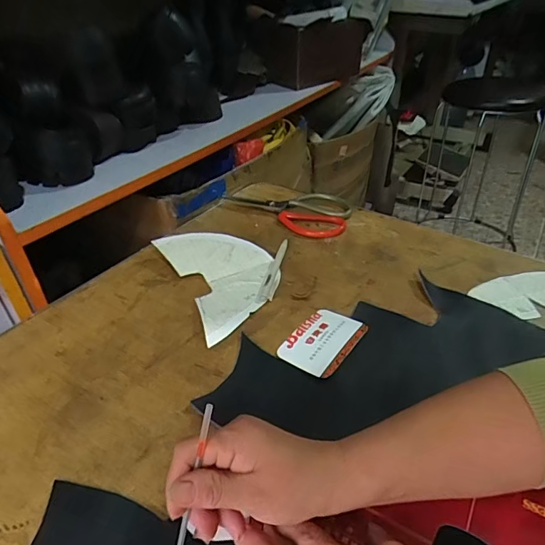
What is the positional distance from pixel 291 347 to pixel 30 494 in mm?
248

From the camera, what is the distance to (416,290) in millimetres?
520

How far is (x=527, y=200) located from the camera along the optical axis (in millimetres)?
1802

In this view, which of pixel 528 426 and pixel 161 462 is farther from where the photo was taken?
pixel 161 462

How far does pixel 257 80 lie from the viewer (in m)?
0.924

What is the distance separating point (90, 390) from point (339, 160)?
856 millimetres

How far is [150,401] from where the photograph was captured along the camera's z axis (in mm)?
397

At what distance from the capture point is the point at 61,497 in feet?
1.078

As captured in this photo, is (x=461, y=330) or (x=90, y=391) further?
(x=461, y=330)

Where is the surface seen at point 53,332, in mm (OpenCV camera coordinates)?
(-238, 66, 471)

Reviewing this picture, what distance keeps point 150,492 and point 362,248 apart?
391mm

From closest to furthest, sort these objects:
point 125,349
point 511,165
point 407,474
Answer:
point 407,474 < point 125,349 < point 511,165

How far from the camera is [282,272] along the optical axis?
0.546 m

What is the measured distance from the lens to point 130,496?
0.328 m

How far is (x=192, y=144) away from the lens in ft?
2.538

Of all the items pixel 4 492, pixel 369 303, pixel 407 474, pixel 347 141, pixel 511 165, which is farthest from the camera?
pixel 511 165

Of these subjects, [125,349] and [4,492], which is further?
[125,349]

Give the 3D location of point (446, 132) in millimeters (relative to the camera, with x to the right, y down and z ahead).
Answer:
(899, -723, 2236)

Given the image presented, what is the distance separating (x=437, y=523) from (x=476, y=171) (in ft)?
6.730

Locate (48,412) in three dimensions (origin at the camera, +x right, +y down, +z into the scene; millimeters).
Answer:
(-200, 126, 388)

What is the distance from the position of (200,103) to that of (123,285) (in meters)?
0.381

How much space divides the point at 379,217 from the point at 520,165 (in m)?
1.935

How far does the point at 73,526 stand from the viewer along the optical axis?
0.311m
